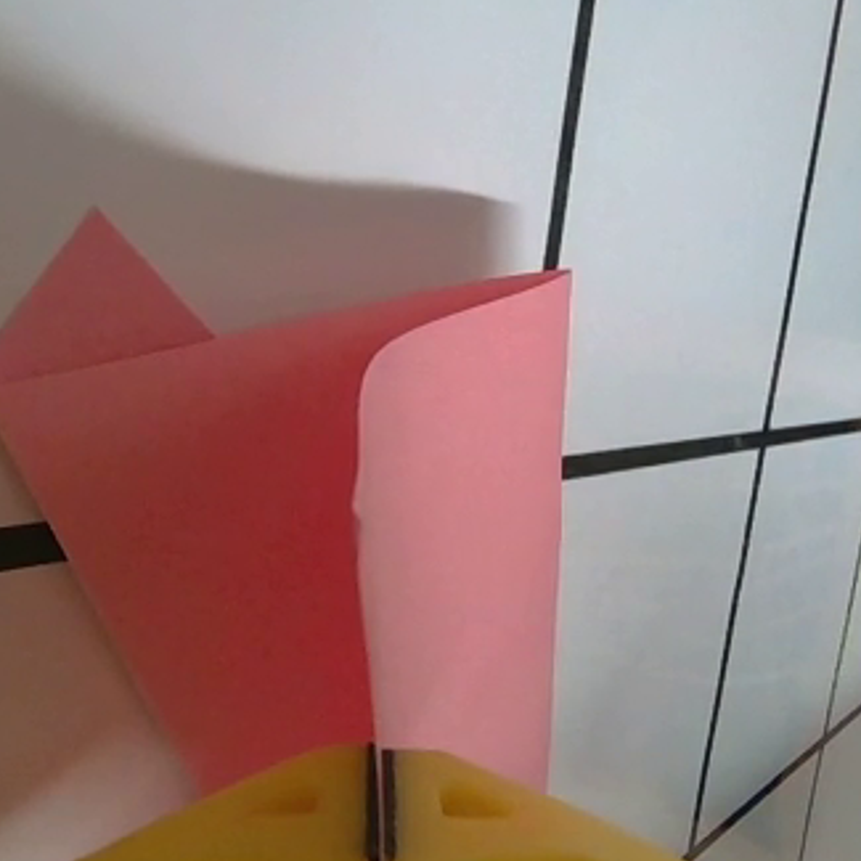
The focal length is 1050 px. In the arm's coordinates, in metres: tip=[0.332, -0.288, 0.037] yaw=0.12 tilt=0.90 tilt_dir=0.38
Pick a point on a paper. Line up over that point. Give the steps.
Paper: at (303, 512)
Spot straight below the gripper: (196, 709)
Gap right in the picture ≈ 0.014 m
Gap up in the picture ≈ 0.018 m
Picture right, in the arm's axes = (cos(yaw), sin(yaw)) = (cos(0.12), sin(0.12)) = (0.993, 0.120)
Picture up, in the arm's axes = (-sin(yaw), cos(yaw)) = (-0.120, 0.993)
Move = gap right × picture right + gap up × picture up = 0.014 × (0.993, 0.120) + 0.018 × (-0.120, 0.993) = (0.012, 0.020) m
Goal = tip + move = (0.332, -0.288) + (0.012, 0.020) = (0.344, -0.268) m
Distance to move = √(0.012² + 0.020²) = 0.023 m
Lined up already (within 0.02 m)? 0.023 ≥ 0.02, so no
